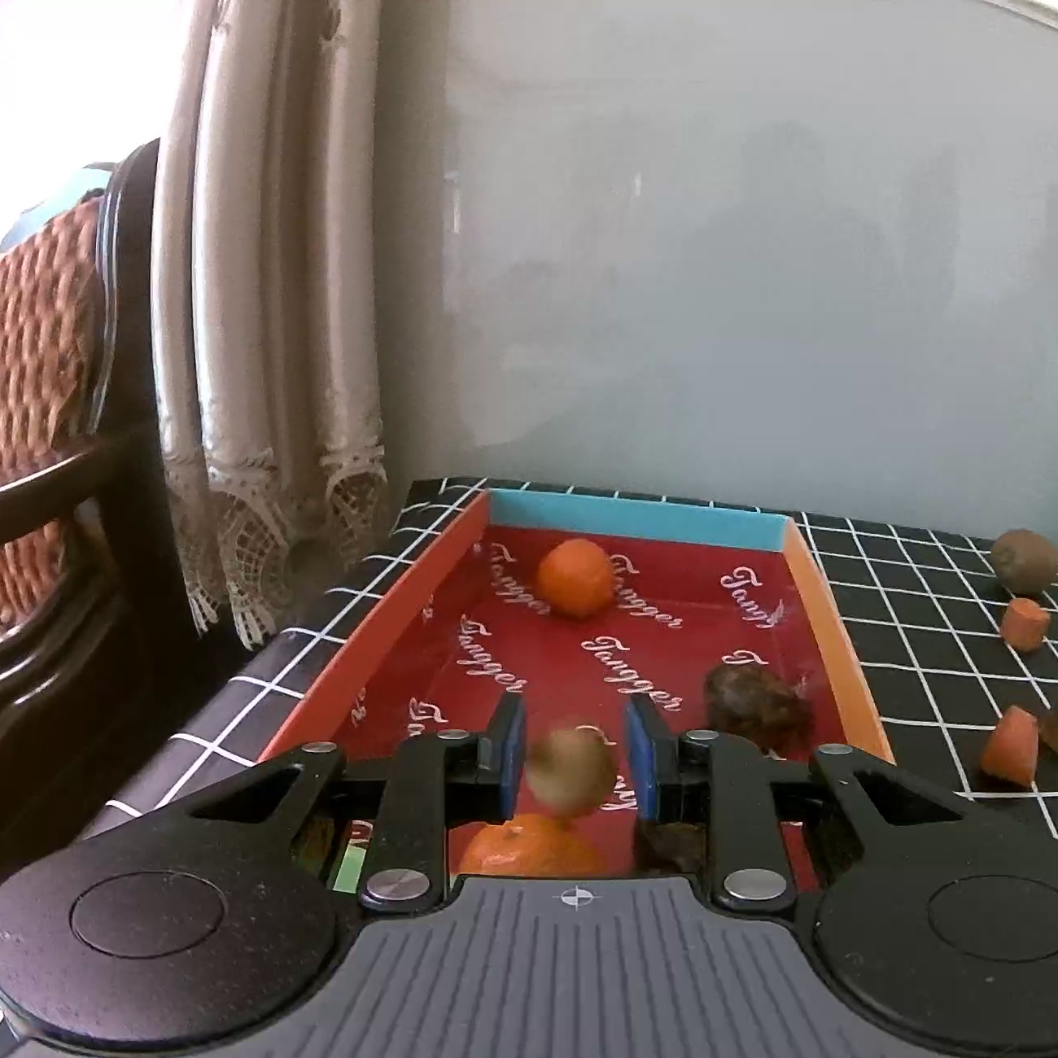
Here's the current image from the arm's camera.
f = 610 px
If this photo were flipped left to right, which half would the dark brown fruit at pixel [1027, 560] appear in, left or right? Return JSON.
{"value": "left"}
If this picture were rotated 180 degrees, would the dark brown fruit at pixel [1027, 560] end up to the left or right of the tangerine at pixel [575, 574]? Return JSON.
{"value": "left"}
